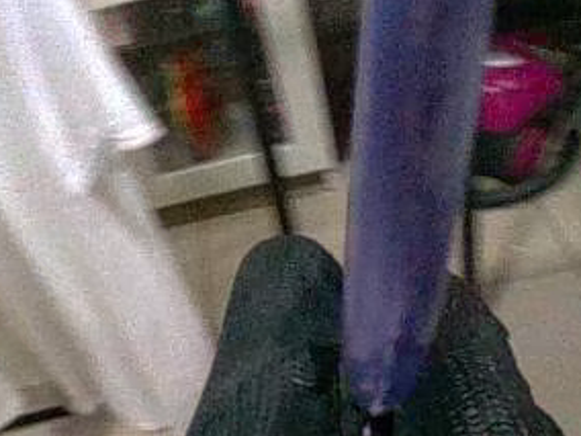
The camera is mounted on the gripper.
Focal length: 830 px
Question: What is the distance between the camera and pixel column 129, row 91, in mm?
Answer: approx. 651 mm

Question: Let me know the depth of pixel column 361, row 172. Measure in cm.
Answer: approx. 5.6 cm

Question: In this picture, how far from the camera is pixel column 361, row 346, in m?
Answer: approx. 0.061 m

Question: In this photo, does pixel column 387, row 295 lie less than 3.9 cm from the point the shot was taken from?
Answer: no

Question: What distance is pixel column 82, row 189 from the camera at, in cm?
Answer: approx. 68.4 cm

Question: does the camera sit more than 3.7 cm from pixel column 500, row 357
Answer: yes

